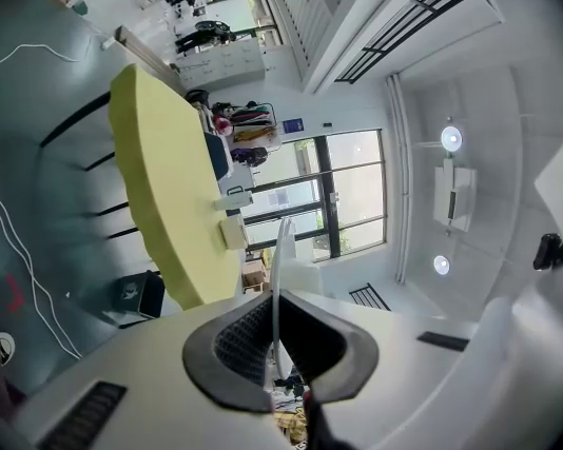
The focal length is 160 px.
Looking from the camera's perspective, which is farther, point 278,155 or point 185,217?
point 278,155

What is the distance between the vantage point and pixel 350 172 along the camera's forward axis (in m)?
4.095

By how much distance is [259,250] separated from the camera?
4509mm

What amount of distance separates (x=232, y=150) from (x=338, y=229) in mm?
3591

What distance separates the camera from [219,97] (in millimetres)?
2823

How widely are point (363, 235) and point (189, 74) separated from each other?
6.303 metres

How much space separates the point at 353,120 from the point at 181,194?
4361 millimetres

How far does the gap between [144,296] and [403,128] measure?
5.462m

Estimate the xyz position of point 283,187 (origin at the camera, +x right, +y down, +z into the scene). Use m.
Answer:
(0.046, -0.983, 4.033)

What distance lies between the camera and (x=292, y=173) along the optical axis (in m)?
3.937

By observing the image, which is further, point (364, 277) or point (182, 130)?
point (364, 277)

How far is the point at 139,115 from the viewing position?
0.332 metres

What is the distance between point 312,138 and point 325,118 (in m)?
0.586

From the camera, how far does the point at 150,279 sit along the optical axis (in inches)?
30.24

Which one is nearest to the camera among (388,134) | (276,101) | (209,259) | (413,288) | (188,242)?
(188,242)

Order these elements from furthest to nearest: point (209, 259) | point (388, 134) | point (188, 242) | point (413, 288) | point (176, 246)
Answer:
point (413, 288) → point (388, 134) → point (209, 259) → point (188, 242) → point (176, 246)

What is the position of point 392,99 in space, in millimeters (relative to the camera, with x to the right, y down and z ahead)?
(2928, -3154, 2935)

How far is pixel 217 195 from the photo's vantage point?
3.369 feet

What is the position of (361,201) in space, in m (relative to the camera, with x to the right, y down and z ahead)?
(2.369, -0.665, 4.450)

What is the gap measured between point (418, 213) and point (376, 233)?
4.726ft

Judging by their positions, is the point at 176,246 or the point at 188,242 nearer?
the point at 176,246

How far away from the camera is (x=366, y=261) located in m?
4.794

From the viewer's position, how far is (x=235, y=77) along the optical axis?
2456 millimetres
